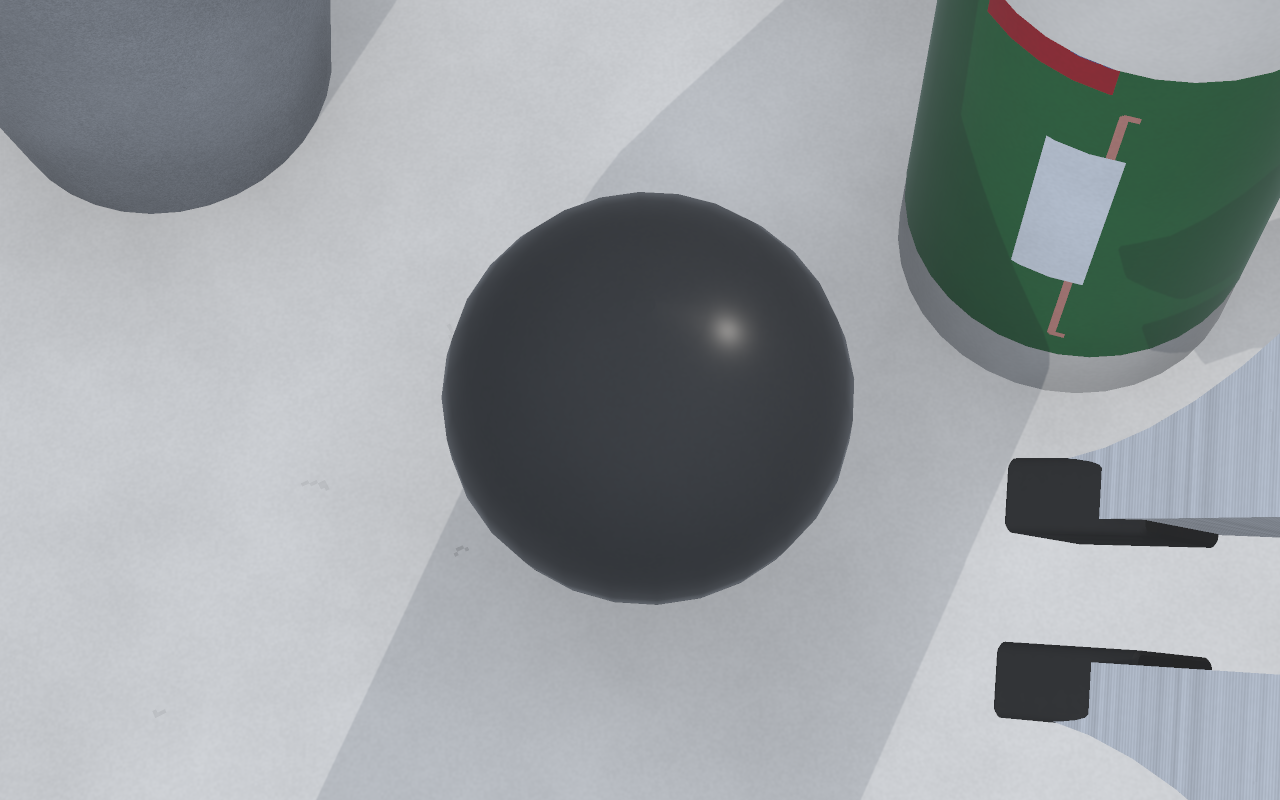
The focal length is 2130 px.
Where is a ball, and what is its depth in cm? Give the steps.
Location: (648, 398)
Endpoints: (591, 595), (704, 201)
Size in pixels = √((704 − 591)² + (595 − 201)²) = 410 px
True size ≈ 6.4 cm
Distance = focal length × true size ÷ size in pixels = 2130 × 6.4 ÷ 410 = 33.2 cm
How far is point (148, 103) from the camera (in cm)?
35.8
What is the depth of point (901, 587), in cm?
36.8
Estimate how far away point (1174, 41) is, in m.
0.28
